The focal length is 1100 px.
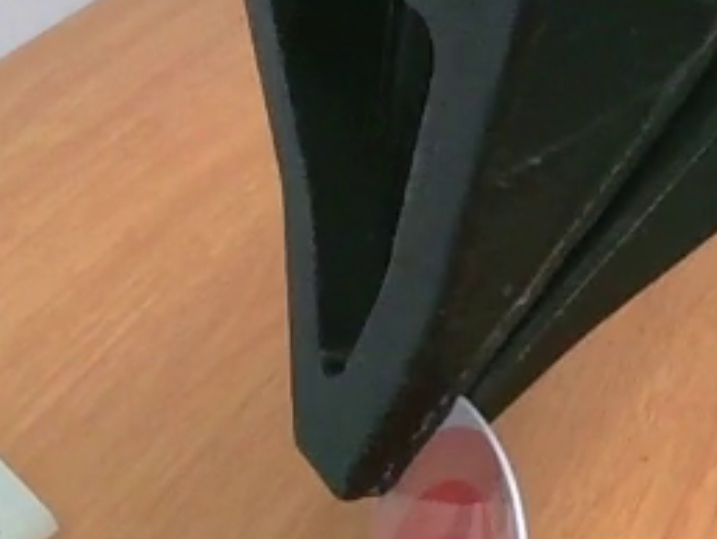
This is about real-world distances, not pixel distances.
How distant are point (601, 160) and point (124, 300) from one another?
1.391 ft

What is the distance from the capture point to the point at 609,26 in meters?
0.084

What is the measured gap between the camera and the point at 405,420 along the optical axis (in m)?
0.119

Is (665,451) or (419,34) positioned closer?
(419,34)

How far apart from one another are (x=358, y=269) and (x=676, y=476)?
23.8cm

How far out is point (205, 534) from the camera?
0.368 m

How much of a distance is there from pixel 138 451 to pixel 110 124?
0.299m

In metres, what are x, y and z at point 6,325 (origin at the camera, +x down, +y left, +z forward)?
(0.026, 0.154, 0.507)

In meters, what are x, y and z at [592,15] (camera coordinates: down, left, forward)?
(-0.019, -0.018, 0.082)

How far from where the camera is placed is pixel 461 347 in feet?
0.363

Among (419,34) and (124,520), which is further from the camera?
(124,520)

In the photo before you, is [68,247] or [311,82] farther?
[68,247]

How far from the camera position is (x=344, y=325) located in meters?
0.131

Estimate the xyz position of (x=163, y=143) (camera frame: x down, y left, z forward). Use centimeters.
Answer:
(-6.8, 10.5, 62.7)

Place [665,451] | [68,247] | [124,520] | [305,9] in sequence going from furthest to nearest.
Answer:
[68,247] → [124,520] → [665,451] → [305,9]

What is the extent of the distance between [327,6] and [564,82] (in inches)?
1.84

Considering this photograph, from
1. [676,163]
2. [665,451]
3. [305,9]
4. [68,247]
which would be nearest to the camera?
[676,163]

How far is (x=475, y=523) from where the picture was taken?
0.388 ft

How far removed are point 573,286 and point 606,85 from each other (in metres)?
0.030

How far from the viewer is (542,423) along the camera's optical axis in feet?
1.223

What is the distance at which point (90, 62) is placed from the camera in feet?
2.470

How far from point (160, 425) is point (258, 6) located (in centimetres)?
31.5

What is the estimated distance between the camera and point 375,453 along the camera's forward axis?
4.86 inches
